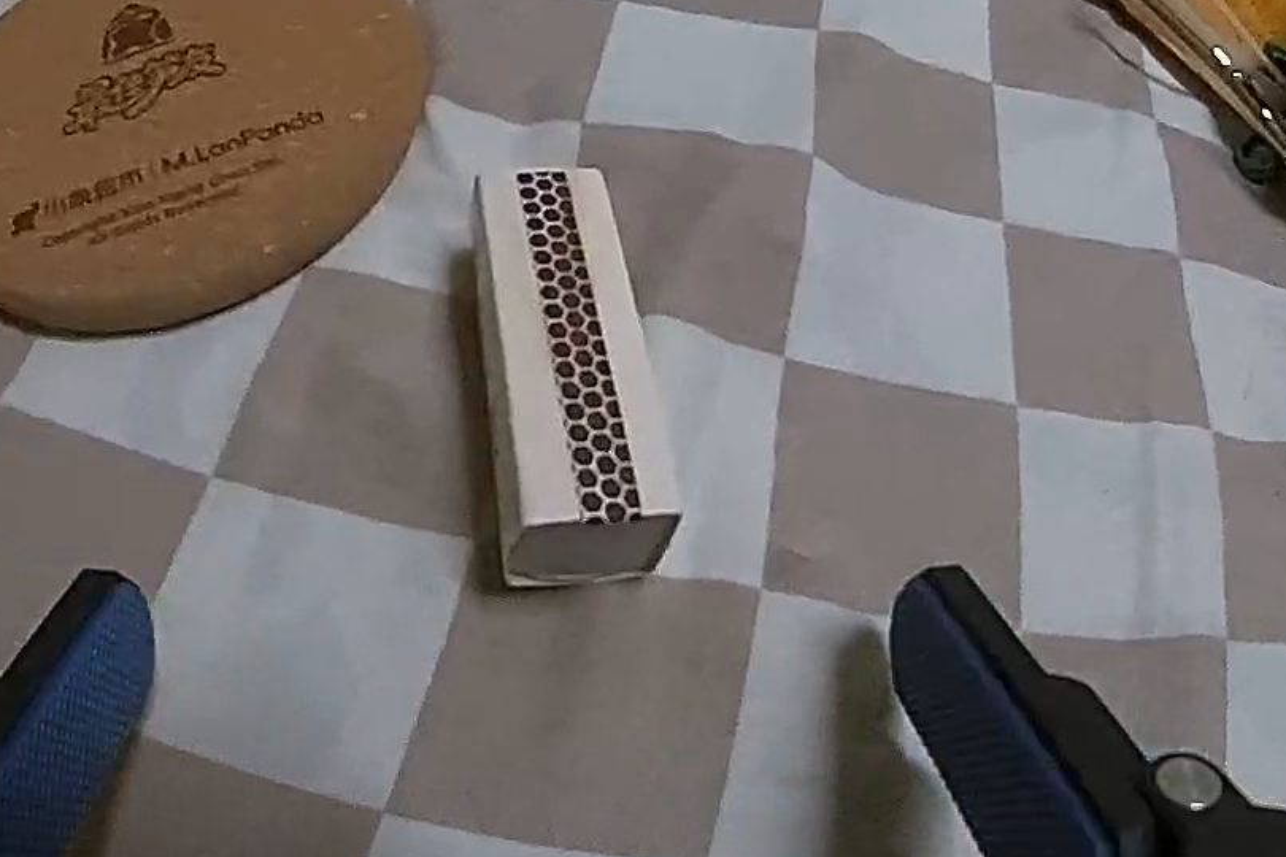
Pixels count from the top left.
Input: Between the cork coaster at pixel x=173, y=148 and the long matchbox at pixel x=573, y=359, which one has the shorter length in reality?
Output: The long matchbox
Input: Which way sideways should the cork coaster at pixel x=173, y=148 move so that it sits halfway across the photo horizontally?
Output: Right
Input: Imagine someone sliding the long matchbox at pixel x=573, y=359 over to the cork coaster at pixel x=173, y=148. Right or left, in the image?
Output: Left
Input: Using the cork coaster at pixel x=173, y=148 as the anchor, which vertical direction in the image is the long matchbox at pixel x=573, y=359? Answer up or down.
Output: Down
